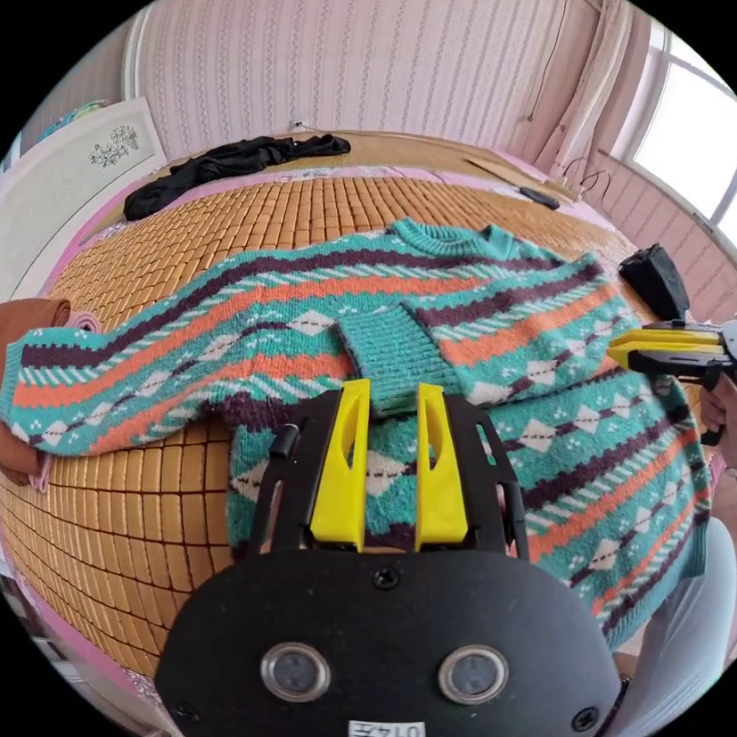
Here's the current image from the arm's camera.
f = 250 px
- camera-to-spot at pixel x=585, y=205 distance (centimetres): 79.0
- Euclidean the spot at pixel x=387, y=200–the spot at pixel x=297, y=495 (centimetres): 52.0
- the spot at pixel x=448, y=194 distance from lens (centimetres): 49.6
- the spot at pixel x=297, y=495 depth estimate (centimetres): 6.9
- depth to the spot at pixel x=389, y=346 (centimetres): 20.9
